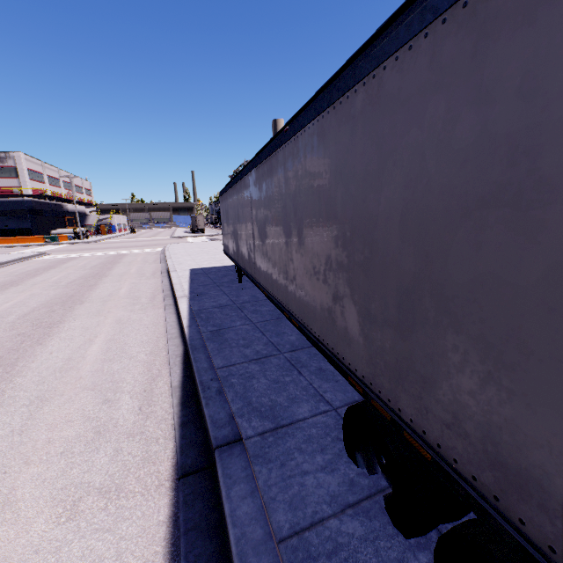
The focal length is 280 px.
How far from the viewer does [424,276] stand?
175 centimetres

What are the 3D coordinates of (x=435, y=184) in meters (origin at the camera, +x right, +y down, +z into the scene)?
(0.88, -0.55, 1.60)

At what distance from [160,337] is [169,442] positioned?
372cm

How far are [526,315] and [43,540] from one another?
412 centimetres

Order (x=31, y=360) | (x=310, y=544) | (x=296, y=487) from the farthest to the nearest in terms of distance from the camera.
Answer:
(x=31, y=360) > (x=296, y=487) > (x=310, y=544)

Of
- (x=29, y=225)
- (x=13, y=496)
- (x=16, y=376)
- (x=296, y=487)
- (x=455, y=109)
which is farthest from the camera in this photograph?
(x=29, y=225)

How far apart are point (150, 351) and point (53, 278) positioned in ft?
43.3

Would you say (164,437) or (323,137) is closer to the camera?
(323,137)

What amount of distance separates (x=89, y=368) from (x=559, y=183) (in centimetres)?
696

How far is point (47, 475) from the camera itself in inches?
127

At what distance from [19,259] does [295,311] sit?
29.3 meters

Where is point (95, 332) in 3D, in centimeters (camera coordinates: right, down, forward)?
(-487, 135, 738)

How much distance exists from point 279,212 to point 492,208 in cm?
344

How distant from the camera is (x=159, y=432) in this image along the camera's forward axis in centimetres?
381

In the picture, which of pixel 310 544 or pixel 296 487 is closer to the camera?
pixel 310 544

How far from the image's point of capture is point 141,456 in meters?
3.42

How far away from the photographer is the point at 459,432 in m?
1.62

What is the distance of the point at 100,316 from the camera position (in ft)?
28.5

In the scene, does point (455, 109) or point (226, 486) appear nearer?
point (455, 109)

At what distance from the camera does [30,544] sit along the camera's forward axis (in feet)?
8.27

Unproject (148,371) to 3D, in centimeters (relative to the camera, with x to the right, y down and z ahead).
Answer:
(-254, 172, 537)

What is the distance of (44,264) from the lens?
68.8 ft

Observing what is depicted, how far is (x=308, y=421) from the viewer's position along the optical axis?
3.53 m
